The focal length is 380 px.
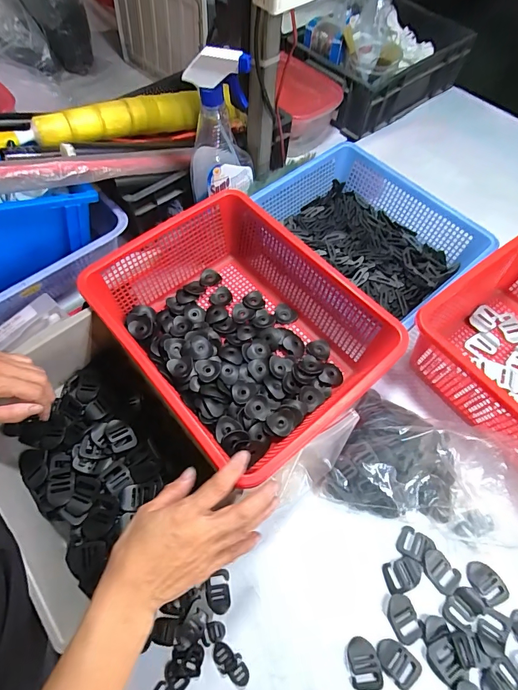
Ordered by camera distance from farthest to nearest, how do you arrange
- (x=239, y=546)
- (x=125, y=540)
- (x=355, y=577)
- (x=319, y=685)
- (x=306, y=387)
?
(x=306, y=387) > (x=355, y=577) > (x=319, y=685) > (x=239, y=546) > (x=125, y=540)

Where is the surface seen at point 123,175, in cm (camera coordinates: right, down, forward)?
(-19.6, -24.4, 53.0)

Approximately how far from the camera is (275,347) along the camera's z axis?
1.816ft

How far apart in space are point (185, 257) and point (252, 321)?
0.147 m

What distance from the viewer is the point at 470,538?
1.470 feet

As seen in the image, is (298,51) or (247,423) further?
(298,51)

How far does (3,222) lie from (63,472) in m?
0.328

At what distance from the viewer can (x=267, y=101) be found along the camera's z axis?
21.26 inches

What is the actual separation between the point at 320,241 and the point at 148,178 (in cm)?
29.1

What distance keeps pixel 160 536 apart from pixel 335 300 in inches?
14.00

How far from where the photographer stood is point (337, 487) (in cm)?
46.4

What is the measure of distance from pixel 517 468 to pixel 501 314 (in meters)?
0.269

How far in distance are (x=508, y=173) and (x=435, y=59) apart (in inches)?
11.94

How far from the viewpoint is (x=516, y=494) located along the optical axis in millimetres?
450

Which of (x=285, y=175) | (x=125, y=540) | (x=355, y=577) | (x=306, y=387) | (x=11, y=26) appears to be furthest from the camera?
(x=11, y=26)

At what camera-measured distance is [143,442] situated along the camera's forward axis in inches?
18.30

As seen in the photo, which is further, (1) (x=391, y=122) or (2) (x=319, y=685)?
(1) (x=391, y=122)

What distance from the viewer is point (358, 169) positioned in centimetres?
65.5

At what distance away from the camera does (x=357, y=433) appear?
0.482m

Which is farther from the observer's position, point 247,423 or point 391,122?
point 391,122

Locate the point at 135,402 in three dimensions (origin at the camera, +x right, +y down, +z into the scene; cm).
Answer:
(-16.3, 7.5, 49.2)

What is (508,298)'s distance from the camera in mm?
630

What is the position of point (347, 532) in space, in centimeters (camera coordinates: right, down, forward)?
(10.4, 22.3, 46.4)
